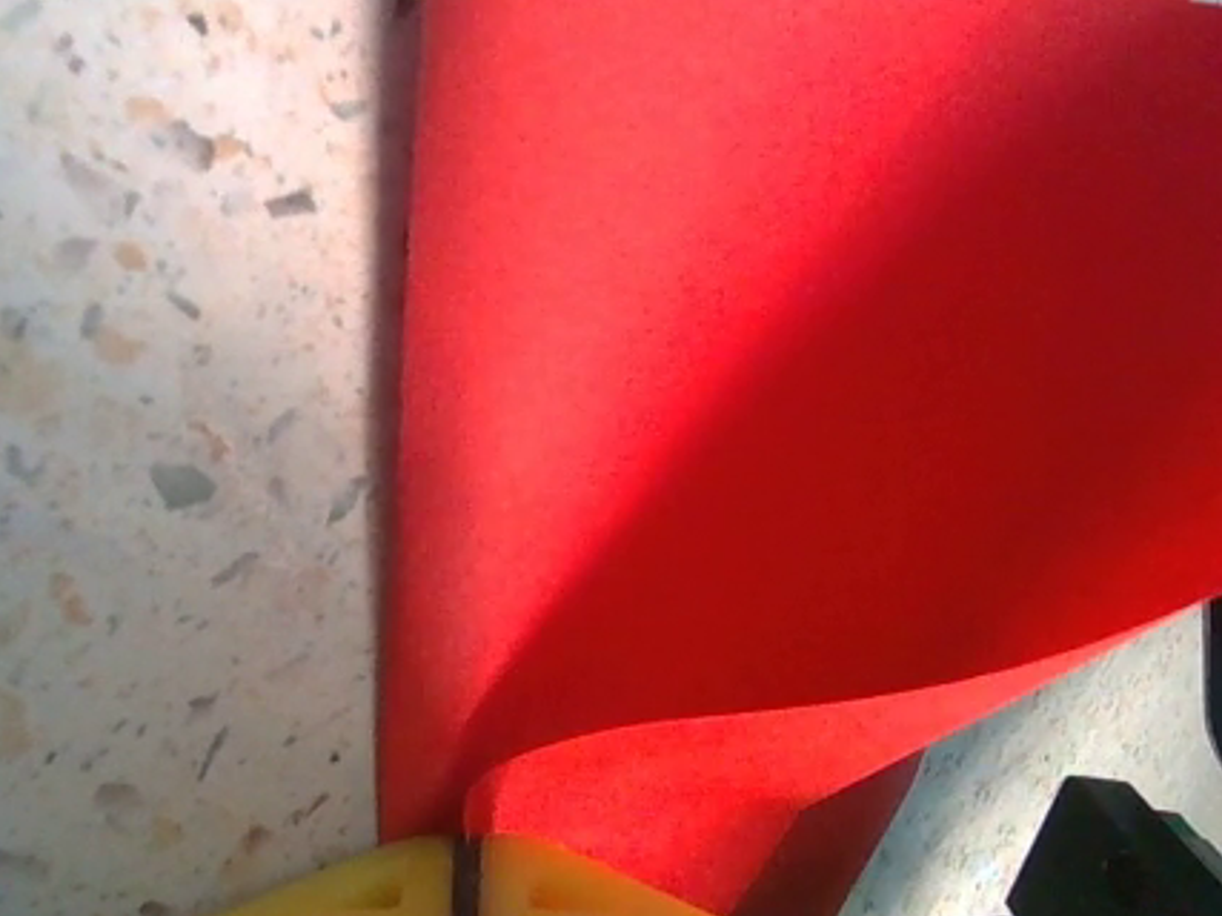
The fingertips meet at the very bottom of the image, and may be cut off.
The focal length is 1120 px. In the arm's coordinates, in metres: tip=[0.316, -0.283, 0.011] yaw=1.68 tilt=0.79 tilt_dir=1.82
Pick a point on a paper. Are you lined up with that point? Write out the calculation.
Paper: pixel (794, 319)
Where the gripper would land if it went straight down: (444, 883)
Gap right in the picture ≈ 0.027 m
Gap up in the picture ≈ 0.046 m
Picture right, in the arm's axes = (cos(yaw), sin(yaw)) = (cos(1.68), sin(1.68)) = (-0.109, 0.994)
Picture up, in the arm's axes = (-sin(yaw), cos(yaw)) = (-0.994, -0.109)
Move = gap right × picture right + gap up × picture up = 0.027 × (-0.109, 0.994) + 0.046 × (-0.994, -0.109) = (-0.049, 0.022) m
Goal = tip + move = (0.316, -0.283) + (-0.049, 0.022) = (0.267, -0.261) m
Distance to move = √((-0.049)² + 0.022²) = 0.054 m
Lined up (within 0.02 m)? 0.054 ≥ 0.02, so no
